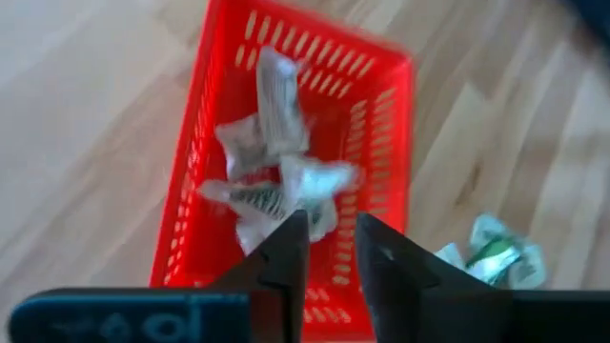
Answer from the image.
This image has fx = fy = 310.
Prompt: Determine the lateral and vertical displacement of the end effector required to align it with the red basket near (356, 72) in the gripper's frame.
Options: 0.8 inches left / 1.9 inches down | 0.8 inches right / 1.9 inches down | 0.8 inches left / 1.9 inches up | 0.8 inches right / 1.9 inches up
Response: 0.8 inches right / 1.9 inches up

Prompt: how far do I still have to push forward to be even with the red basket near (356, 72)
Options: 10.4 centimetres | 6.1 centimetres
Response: 10.4 centimetres

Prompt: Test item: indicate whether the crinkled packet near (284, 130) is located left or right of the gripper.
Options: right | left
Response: left

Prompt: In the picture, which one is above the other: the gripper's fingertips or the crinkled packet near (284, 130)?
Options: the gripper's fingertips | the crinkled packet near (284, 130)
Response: the crinkled packet near (284, 130)

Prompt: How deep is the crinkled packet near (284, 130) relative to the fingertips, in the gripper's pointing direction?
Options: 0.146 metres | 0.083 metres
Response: 0.083 metres

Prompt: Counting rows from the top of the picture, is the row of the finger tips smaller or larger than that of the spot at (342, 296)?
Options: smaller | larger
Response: smaller

